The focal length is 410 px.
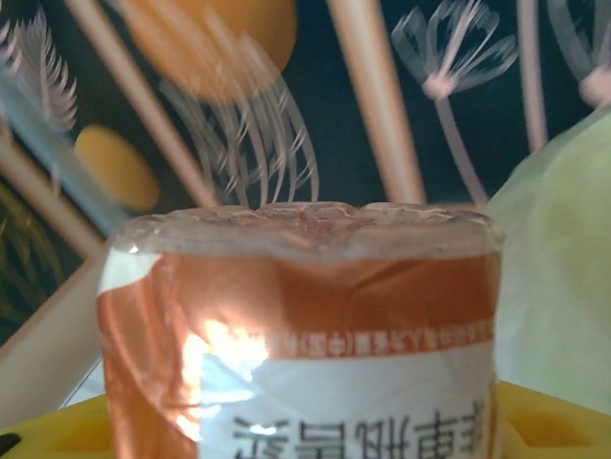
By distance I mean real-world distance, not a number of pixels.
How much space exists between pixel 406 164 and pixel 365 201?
90 mm

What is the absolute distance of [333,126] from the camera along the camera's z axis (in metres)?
0.52

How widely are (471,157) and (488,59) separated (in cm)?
11.3

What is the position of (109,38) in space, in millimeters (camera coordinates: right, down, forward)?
(-263, -256, 555)

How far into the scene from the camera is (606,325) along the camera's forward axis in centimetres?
16.5

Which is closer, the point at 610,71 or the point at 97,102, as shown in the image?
the point at 610,71

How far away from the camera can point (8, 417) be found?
67.3cm

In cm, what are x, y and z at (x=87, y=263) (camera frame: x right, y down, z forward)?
(-43.2, 6.7, 81.3)

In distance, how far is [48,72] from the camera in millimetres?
648

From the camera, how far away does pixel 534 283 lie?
188mm

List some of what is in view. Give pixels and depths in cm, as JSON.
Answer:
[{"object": "bottle", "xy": [295, 340], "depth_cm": 5.1}]

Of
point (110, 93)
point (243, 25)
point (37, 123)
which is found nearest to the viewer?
point (243, 25)

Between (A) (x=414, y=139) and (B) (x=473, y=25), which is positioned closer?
(B) (x=473, y=25)

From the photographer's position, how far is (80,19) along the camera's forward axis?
0.55 metres

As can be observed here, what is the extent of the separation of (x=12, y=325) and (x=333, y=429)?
83.2cm

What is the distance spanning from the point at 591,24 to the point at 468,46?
0.10 m

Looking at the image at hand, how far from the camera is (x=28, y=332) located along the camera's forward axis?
713mm

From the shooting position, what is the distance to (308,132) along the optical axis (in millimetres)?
538
